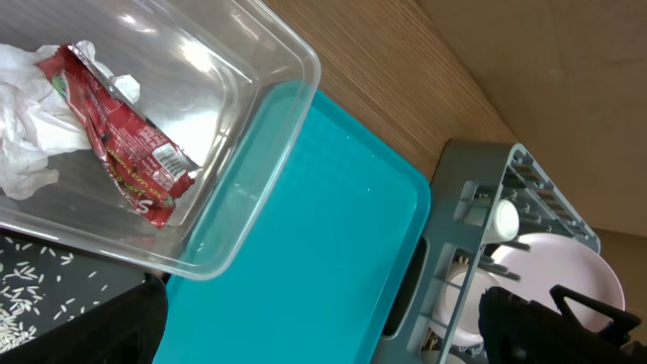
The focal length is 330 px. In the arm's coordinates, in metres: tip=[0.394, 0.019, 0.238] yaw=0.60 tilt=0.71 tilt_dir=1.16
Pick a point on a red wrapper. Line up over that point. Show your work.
Red wrapper: pixel (147, 163)
Going straight down, the gripper lands at: (169, 200)
Gap right in the picture ~ -0.015 m
Gap up in the picture ~ 0.031 m
Picture right, in the arm's axes = (cos(yaw), sin(yaw)) = (cos(0.60), sin(0.60)) = (0.825, 0.565)
Picture up, in the arm's axes = (-sin(yaw), cos(yaw)) = (-0.565, 0.825)
Move = gap right * picture right + gap up * picture up = -0.015 * (0.825, 0.565) + 0.031 * (-0.565, 0.825) = (-0.030, 0.017) m
Goal = tip + move = (0.394, 0.019) + (-0.030, 0.017) = (0.364, 0.036) m
Length of the move = sqrt((-0.030)**2 + 0.017**2) = 0.034 m
Lined up before moving (within 0.02 m)? 0.034 >= 0.02, so no
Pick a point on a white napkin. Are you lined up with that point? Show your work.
White napkin: pixel (41, 129)
Going straight down, the gripper lands at: (169, 200)
Gap right in the picture ~ -0.078 m
Gap up in the picture ~ 0.054 m
Picture right, in the arm's axes = (cos(yaw), sin(yaw)) = (cos(0.60), sin(0.60)) = (0.825, 0.565)
Picture up, in the arm's axes = (-sin(yaw), cos(yaw)) = (-0.565, 0.825)
Move = gap right * picture right + gap up * picture up = -0.078 * (0.825, 0.565) + 0.054 * (-0.565, 0.825) = (-0.095, 0.000) m
Goal = tip + move = (0.394, 0.019) + (-0.095, 0.000) = (0.299, 0.019) m
Length of the move = sqrt((-0.095)**2 + 0.000**2) = 0.095 m
Lined up (within 0.02 m)? 0.095 >= 0.02, so no
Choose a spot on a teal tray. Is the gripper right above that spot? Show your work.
Teal tray: pixel (295, 306)
Going straight down, the gripper lands at: (169, 200)
Gap right in the picture ~ 0.137 m
Gap up in the picture ~ -0.142 m
Picture right, in the arm's axes = (cos(yaw), sin(yaw)) = (cos(0.60), sin(0.60)) = (0.825, 0.565)
Picture up, in the arm's axes = (-sin(yaw), cos(yaw)) = (-0.565, 0.825)
Move = gap right * picture right + gap up * picture up = 0.137 * (0.825, 0.565) + (-0.142) * (-0.565, 0.825) = (0.193, -0.040) m
Goal = tip + move = (0.394, 0.019) + (0.193, -0.040) = (0.587, -0.021) m
Length of the move = sqrt(0.193**2 + (-0.040)**2) = 0.197 m
Lined up (within 0.02 m)? 0.197 >= 0.02, so no
